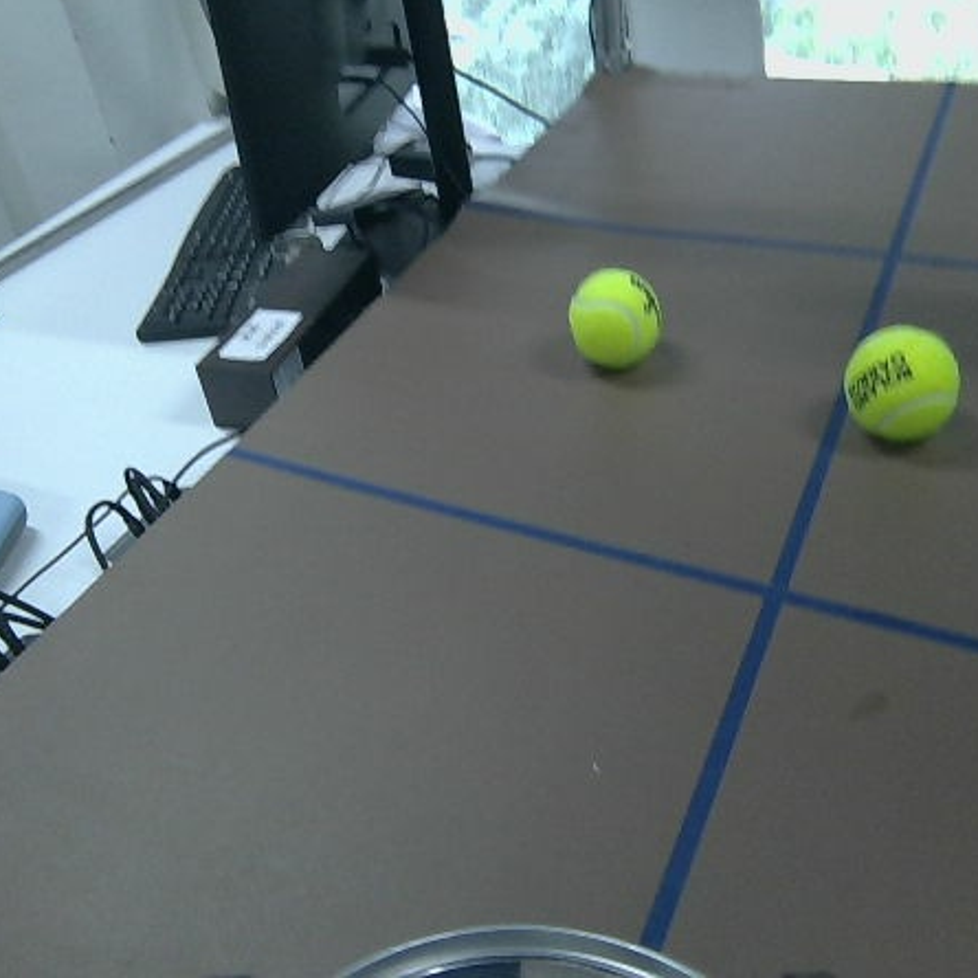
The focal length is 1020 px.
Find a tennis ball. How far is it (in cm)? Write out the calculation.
Position in the image: (899, 374)
Opposite edges: (902, 326), (902, 442)
Apparent size = 442 − 326 = 116 px
Real size ≈ 8.0 cm
Distance = focal length × real size / apparent size = 1020 × 8.0 / 116 = 70.3 cm
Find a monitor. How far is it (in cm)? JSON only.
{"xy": [324, 9], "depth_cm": 92.4}
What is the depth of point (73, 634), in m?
0.674
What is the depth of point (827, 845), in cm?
49.3
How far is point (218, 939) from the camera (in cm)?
47.9
